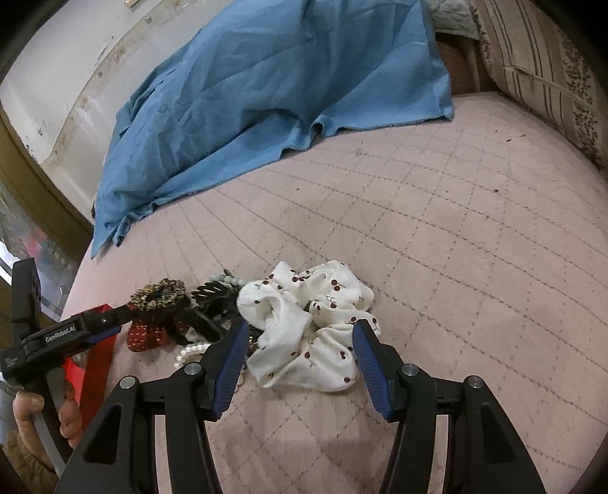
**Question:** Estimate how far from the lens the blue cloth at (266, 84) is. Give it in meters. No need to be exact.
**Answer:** 0.29 meters

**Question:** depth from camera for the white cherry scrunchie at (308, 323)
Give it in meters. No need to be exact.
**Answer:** 0.13 meters

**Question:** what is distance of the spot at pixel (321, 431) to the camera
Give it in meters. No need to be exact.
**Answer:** 0.11 meters

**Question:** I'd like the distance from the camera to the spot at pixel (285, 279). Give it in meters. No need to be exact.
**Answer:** 0.15 meters

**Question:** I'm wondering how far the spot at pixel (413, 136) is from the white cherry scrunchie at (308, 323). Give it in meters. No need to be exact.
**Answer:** 0.26 meters

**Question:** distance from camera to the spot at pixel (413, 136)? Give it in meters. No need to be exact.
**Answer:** 0.24 meters

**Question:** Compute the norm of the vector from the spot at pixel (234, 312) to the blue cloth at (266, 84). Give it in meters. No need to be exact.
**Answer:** 0.34 meters

